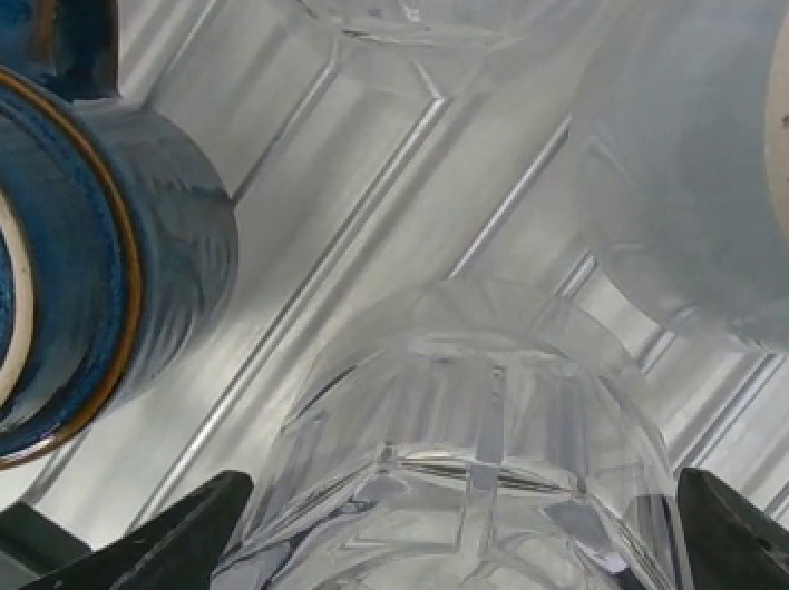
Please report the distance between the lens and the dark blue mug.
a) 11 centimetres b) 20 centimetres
a
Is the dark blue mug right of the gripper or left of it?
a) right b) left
b
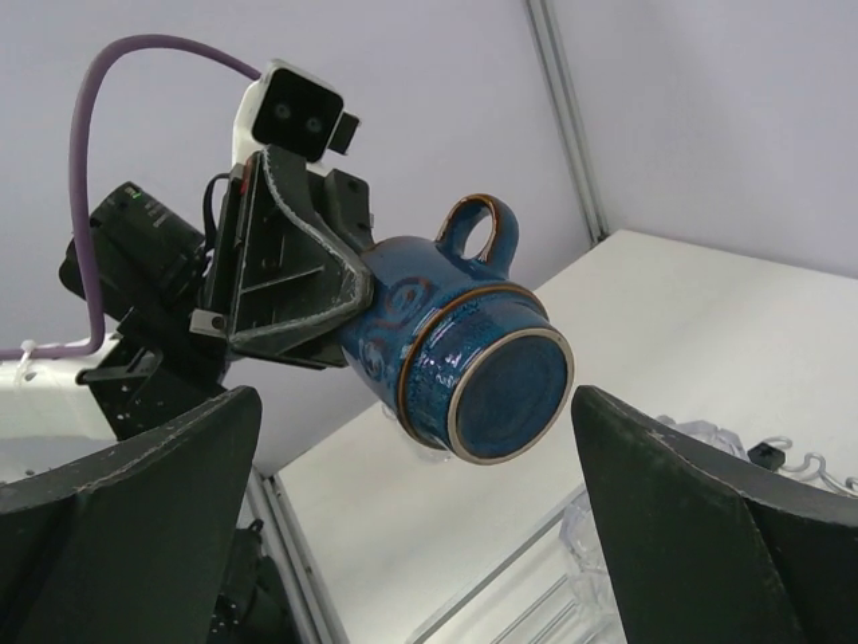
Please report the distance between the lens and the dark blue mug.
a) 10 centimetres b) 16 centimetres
b
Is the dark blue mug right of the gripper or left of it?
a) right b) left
a
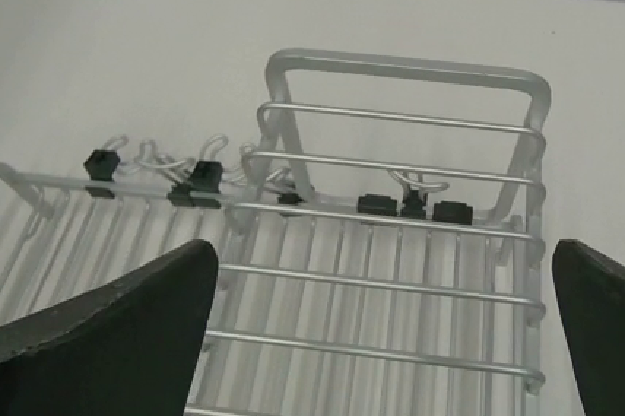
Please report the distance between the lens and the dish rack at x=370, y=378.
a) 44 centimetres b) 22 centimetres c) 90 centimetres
a
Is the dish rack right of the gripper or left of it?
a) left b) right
a
